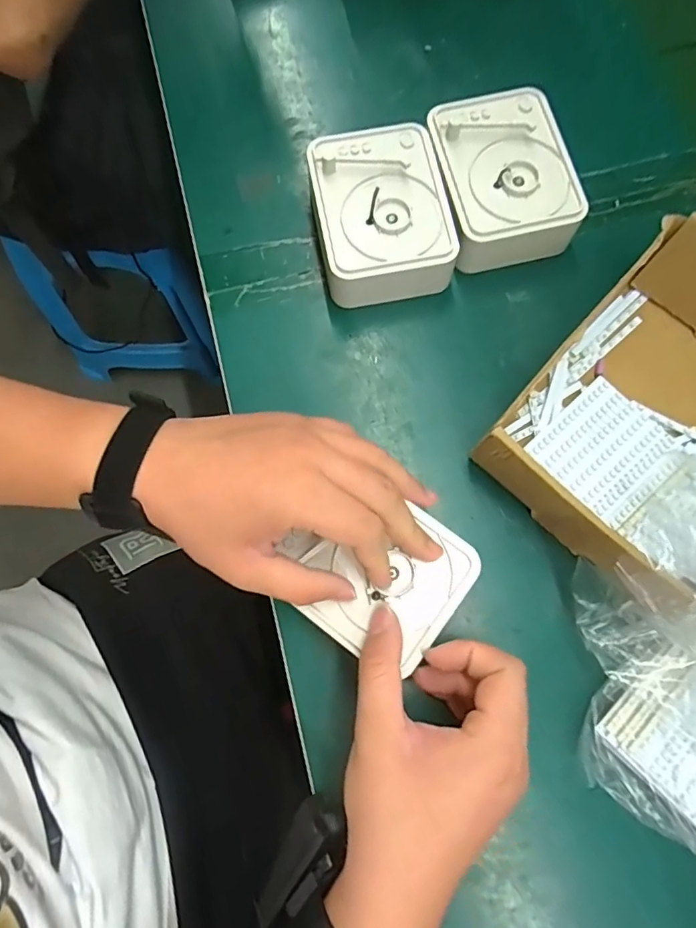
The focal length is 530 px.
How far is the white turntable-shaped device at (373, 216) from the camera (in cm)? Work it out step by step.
Edge pixels: (368, 129), (399, 300)
Actual size ~ 13.8 cm
Size in the image = sqrt((399 - 368)**2 + (300 - 129)**2) = 174 px
Distance = focal length * actual size / size in the image = 530 * 13.8 / 174 = 42.0 cm
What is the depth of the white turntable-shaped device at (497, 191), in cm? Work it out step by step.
Edge pixels: (492, 93), (527, 261)
Actual size ~ 13.7 cm
Size in the image = sqrt((527 - 492)**2 + (261 - 93)**2) = 172 px
Distance = focal length * actual size / size in the image = 530 * 13.7 / 172 = 42.2 cm
